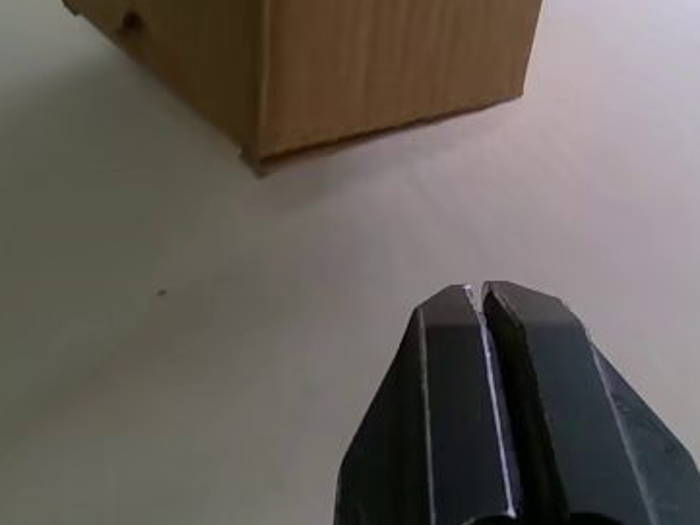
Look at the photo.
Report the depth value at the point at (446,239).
around 164 millimeters
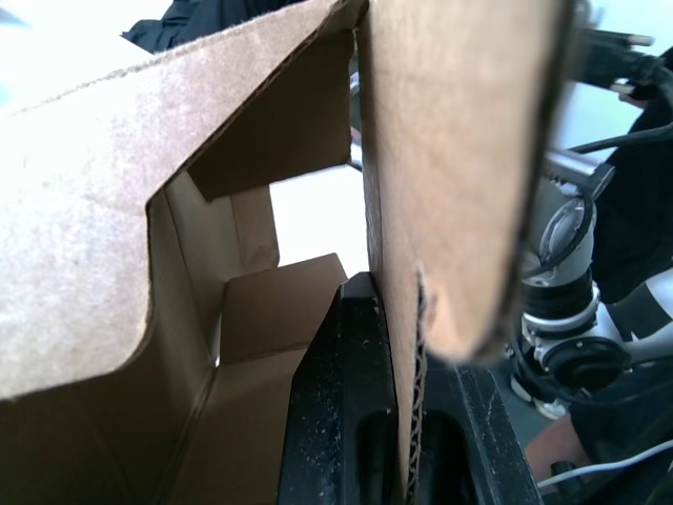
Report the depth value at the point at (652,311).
around 326 millimeters
